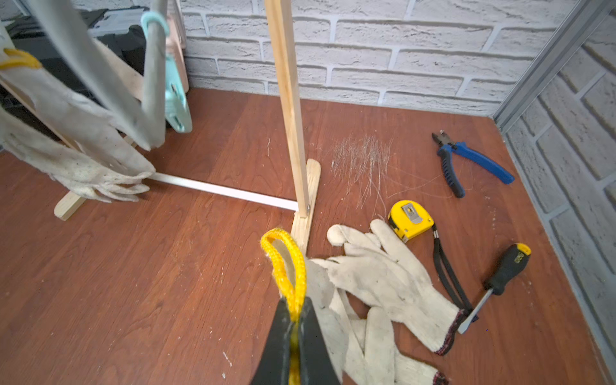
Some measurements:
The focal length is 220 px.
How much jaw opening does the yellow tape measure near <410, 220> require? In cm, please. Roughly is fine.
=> 6
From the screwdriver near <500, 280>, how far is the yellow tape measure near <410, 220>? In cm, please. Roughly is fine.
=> 13
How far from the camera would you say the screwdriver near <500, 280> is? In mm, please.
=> 295
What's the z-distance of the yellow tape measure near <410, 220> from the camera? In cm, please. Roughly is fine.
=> 34
